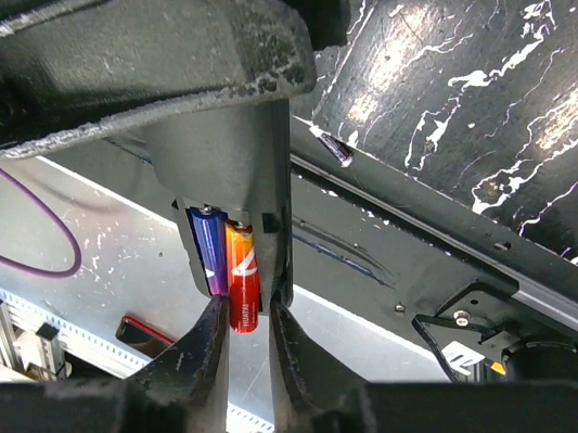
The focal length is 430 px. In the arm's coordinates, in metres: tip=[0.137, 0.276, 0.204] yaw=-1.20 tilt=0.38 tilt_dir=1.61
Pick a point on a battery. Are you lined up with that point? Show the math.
Battery: pixel (244, 280)
Where the gripper would land: (254, 310)
Error right in the image ≈ -0.001 m
Error up in the image ≈ 0.019 m
Image right, in the arm's axes = (cos(yaw), sin(yaw)) = (cos(-1.20), sin(-1.20)) = (0.362, -0.932)
Image up, in the arm's axes = (-sin(yaw), cos(yaw)) = (0.932, 0.362)
Move = error right × image right + error up × image up = -0.001 × (0.362, -0.932) + 0.019 × (0.932, 0.362) = (0.017, 0.008) m
Goal = tip + move = (0.137, 0.276) + (0.017, 0.008) = (0.154, 0.284) m
Distance to move = √(0.017² + 0.008²) = 0.019 m
Lined up (within 0.02 m)? 0.019 < 0.02, so yes
